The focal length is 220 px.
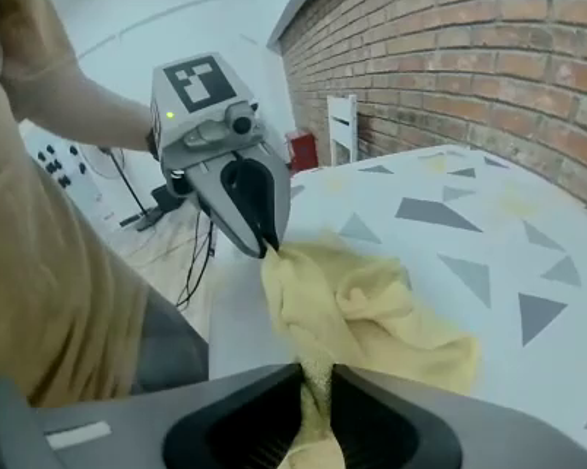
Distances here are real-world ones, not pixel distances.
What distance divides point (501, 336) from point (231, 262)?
0.302 meters

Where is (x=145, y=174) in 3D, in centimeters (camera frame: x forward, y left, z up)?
(240.6, 177.0, 73.6)

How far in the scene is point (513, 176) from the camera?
0.988 ft

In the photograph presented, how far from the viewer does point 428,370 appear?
4.63 inches

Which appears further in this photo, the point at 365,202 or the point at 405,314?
the point at 365,202

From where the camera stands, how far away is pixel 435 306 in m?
0.161

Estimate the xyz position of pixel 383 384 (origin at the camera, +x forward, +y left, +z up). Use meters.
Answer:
(0.072, -0.036, -0.061)

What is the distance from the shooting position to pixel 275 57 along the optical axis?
6.452 ft

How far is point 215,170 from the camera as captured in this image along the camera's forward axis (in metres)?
0.195

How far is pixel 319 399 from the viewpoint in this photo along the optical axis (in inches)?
3.68

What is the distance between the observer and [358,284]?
17.7cm

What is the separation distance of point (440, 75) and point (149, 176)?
9.471 feet

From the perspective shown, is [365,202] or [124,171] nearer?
[365,202]

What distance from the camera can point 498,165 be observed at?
342 millimetres

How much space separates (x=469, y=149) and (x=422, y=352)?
549mm

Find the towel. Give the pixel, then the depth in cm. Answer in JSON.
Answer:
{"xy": [362, 310], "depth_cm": 15.5}

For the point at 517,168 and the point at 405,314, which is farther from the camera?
the point at 517,168

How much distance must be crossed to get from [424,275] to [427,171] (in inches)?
10.76
